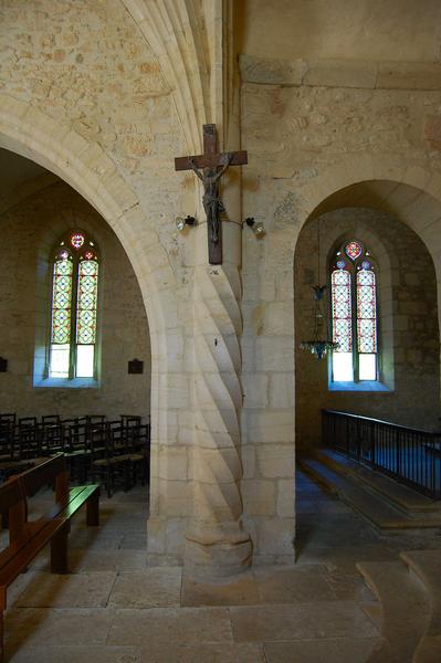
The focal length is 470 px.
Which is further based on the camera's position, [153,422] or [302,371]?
[302,371]

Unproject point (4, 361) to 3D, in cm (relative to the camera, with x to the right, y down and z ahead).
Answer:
(-413, 58, 904)

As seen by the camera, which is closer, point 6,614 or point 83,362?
point 6,614

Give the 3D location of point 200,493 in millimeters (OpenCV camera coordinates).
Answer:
(-159, 1298, 3785)

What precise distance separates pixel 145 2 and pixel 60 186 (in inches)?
247

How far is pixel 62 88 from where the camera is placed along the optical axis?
4234 millimetres

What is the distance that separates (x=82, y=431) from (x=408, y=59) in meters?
8.42

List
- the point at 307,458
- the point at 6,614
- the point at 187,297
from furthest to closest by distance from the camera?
the point at 307,458
the point at 187,297
the point at 6,614

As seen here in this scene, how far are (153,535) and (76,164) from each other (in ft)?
10.7

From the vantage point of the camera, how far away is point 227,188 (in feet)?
13.0

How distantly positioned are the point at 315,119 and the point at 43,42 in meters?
2.56

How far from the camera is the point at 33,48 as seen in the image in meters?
4.27

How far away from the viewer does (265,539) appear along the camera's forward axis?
3918mm

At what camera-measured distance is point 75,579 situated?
3.53m

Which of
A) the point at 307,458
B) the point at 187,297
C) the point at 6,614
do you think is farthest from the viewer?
the point at 307,458

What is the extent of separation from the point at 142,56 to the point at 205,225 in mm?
1743

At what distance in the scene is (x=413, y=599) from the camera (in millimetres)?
3072

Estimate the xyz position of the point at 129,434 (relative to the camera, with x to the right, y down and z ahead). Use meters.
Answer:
(-1.55, 1.77, 8.09)

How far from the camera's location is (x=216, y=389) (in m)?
3.77

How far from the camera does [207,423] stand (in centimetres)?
376

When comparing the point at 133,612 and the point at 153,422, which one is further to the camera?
the point at 153,422

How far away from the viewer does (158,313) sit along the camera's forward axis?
4105 millimetres

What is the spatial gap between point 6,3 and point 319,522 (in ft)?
19.1
